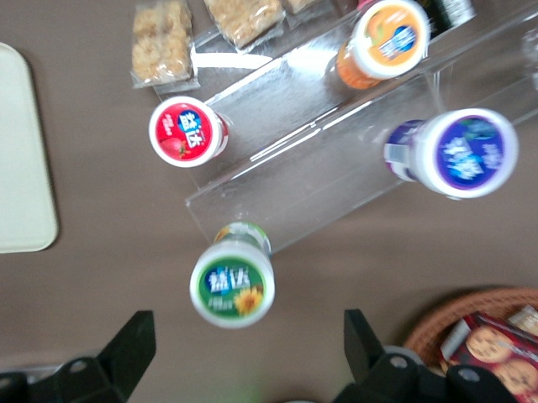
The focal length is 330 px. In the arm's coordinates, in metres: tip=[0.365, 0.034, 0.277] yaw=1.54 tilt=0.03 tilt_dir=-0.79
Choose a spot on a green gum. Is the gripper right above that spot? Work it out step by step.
Green gum: pixel (232, 282)
Spot straight below the gripper: (259, 273)
Gap right in the picture ≈ -0.017 m
Gap up in the picture ≈ -0.006 m
Picture right, in the arm's axes = (cos(yaw), sin(yaw)) = (cos(1.54), sin(1.54)) = (0.031, 1.000)
Picture up, in the arm's axes = (-sin(yaw), cos(yaw)) = (-1.000, 0.031)
Move = gap right × picture right + gap up × picture up = -0.017 × (0.031, 1.000) + (-0.006) × (-1.000, 0.031) = (0.005, -0.017) m
New position = tip + move = (0.365, 0.034) + (0.005, -0.017) = (0.370, 0.017) m
Distance to move = √(0.005² + (-0.017)²) = 0.018 m
Lined up (within 0.02 m)? 0.018 < 0.02, so yes
